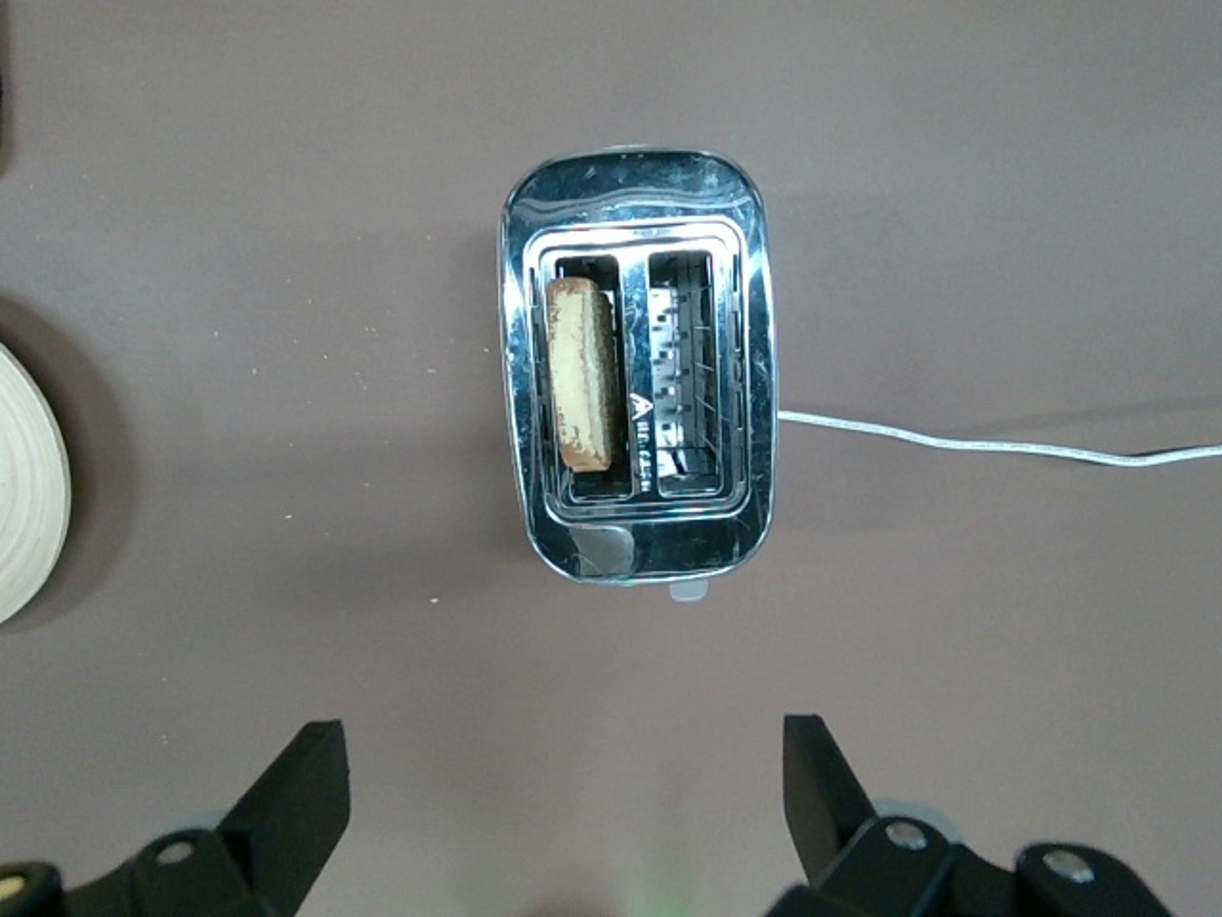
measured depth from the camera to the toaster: 401 mm
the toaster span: 246 mm
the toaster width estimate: 154 mm
